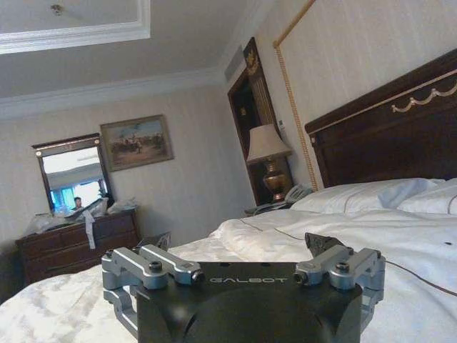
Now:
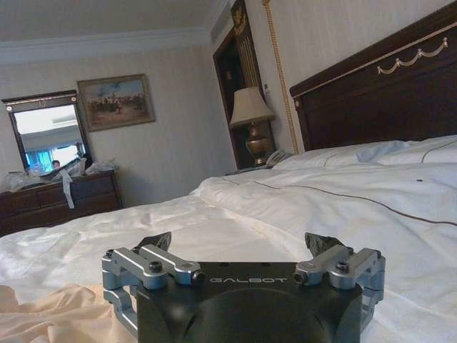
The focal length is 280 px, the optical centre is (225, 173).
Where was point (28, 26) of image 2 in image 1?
[58, 79]
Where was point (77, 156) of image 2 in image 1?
[100, 196]
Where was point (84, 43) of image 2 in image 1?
[107, 90]
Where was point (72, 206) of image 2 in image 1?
[93, 247]
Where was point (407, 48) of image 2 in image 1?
[421, 87]
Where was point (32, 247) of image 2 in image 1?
[58, 299]
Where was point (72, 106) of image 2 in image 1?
[95, 148]
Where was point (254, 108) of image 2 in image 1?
[270, 145]
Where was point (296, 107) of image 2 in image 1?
[312, 143]
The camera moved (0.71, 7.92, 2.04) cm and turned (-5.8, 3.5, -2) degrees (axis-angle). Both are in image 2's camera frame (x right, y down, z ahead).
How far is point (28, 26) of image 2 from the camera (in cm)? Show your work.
Match in image 1: (58, 79)
Lens distortion: small
Without the rotation = (58, 79) rotated by (5.8, -3.5, 2) degrees = (30, 35)
Parallax in y = 35 - 26 = 9 px, too small to triangulate
Depth by eye ≈ 284.7 cm
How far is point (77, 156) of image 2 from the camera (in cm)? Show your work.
Match in image 1: (100, 196)
Lens distortion: small
Without the rotation = (100, 196) rotated by (5.8, -3.5, 2) degrees = (79, 163)
Parallax in y = 163 - 156 = 7 px, too small to triangulate
Depth by eye ≈ 330.1 cm
